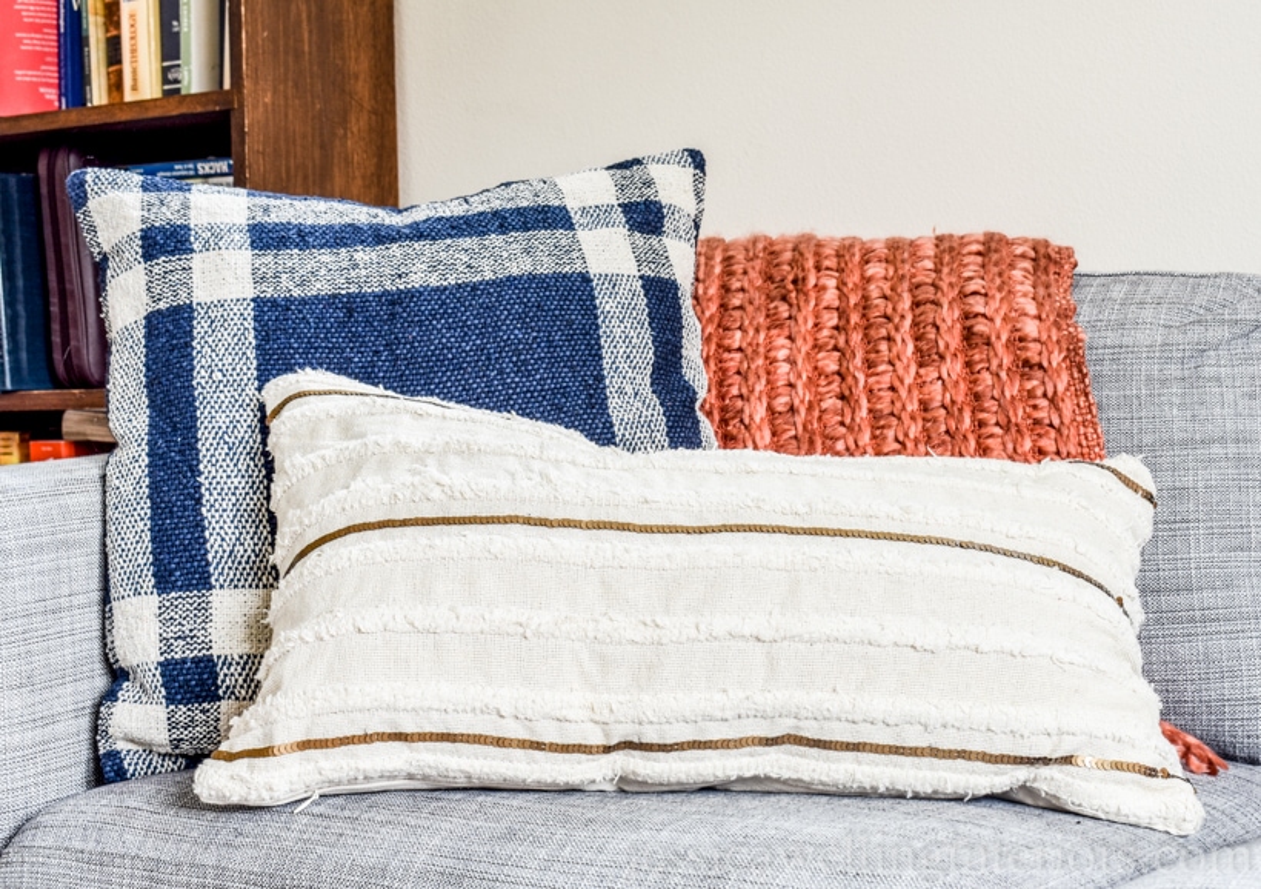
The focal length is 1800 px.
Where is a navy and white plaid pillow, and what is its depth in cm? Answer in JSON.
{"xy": [374, 322], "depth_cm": 142.5}
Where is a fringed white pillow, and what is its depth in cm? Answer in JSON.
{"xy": [695, 619], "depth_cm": 122.4}
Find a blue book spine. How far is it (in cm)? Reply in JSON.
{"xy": [185, 168], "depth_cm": 193.3}
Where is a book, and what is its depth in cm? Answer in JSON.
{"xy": [69, 277], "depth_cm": 199.4}
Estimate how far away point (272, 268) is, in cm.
143.1
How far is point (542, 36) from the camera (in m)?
2.02
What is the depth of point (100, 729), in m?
1.39
